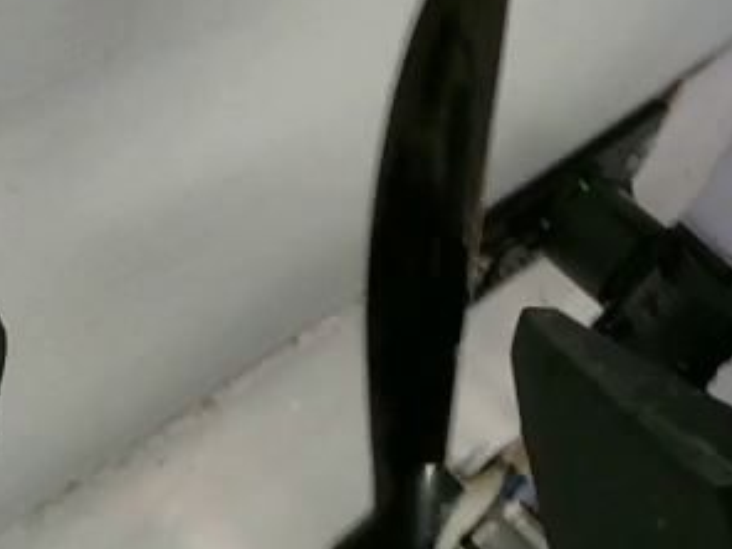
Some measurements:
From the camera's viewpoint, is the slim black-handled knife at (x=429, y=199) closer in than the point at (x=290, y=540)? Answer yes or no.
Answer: Yes.
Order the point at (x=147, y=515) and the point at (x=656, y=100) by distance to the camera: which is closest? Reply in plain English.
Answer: The point at (x=147, y=515), it seems.
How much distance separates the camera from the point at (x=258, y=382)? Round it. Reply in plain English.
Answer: The depth is 48 centimeters.
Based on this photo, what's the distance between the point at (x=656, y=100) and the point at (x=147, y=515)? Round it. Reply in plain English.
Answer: It's about 40 centimeters.
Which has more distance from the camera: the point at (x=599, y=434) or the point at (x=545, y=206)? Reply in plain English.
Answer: Farther: the point at (x=545, y=206)
